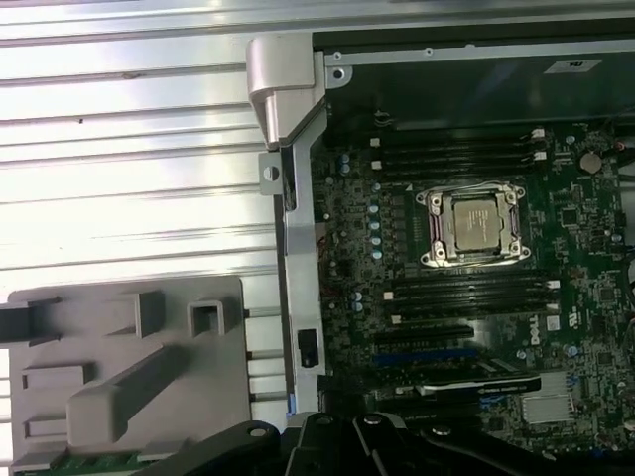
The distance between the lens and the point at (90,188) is 37.4 centimetres.
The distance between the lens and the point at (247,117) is 37.9 centimetres.
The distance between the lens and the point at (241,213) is 37.6 centimetres.
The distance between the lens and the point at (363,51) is 21.2 centimetres.
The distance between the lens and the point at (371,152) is 34.9 centimetres.
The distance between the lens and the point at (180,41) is 38.0 centimetres.
